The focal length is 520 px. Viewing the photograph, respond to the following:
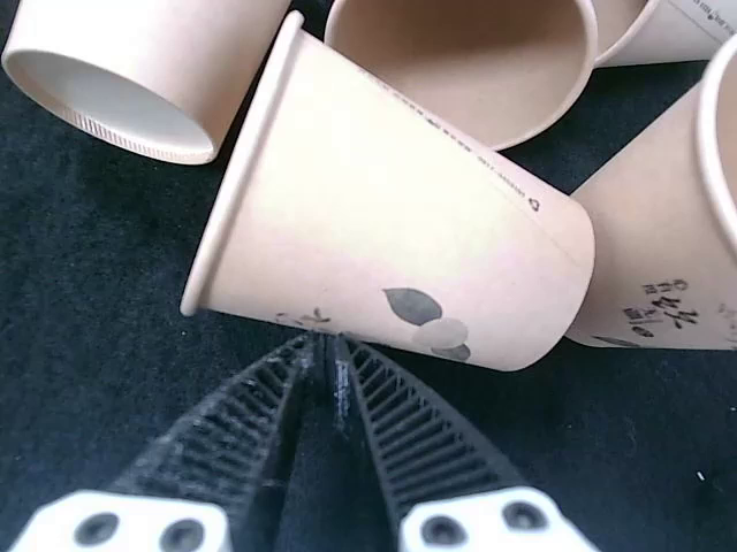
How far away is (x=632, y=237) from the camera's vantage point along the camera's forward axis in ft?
0.407

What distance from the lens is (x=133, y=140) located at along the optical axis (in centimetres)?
15.2

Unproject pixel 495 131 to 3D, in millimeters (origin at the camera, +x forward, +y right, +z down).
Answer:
(176, 45, -46)

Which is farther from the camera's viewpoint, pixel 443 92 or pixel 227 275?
pixel 443 92

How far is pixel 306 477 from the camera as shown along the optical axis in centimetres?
14.4

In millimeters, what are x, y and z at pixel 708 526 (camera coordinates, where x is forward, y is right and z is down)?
(166, 111, 83)

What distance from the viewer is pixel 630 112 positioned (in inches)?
7.98

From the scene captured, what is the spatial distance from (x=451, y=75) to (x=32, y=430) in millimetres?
168

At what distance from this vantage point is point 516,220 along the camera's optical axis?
0.121 metres

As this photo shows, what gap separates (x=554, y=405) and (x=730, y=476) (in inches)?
2.52

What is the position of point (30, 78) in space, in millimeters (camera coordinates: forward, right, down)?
(129, -82, -47)

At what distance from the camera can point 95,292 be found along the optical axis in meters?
0.153

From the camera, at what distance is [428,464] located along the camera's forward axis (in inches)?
3.57

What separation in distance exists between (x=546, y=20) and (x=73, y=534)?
0.156 metres

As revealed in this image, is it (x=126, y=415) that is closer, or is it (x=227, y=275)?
(x=227, y=275)

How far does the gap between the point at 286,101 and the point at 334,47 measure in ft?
0.185

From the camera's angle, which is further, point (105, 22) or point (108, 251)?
point (108, 251)

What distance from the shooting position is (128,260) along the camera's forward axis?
0.516 feet

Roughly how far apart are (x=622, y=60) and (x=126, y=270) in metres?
0.182

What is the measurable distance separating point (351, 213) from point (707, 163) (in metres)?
0.068

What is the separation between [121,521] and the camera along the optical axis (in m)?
0.073
